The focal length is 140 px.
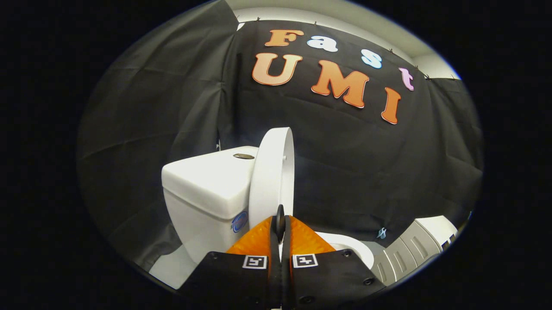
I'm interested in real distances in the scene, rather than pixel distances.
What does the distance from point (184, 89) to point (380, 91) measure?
1.352 metres

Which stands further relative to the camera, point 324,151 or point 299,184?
point 299,184

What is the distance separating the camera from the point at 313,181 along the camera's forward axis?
0.974 meters

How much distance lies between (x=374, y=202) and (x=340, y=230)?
0.412 metres

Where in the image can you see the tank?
(207, 185)

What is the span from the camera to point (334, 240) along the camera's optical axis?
0.488 m

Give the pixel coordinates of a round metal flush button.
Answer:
(243,156)

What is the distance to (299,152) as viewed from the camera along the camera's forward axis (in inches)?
37.23

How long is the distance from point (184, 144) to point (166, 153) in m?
0.147

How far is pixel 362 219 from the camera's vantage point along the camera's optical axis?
3.174ft

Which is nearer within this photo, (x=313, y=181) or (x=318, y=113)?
(x=318, y=113)

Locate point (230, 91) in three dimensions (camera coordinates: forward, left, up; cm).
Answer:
(91.5, 38.1, 61.7)

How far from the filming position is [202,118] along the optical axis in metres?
0.817

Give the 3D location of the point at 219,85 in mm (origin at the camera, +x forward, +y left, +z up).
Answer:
(857, 454, 653)

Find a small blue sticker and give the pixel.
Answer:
(239, 221)

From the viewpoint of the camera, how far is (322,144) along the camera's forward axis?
0.902m

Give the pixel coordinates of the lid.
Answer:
[272,172]

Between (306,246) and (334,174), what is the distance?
92.3cm

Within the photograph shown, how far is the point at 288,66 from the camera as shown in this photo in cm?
79.9

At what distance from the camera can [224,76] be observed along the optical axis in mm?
849

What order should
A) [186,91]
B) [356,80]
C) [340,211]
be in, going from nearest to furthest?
[186,91] → [356,80] → [340,211]
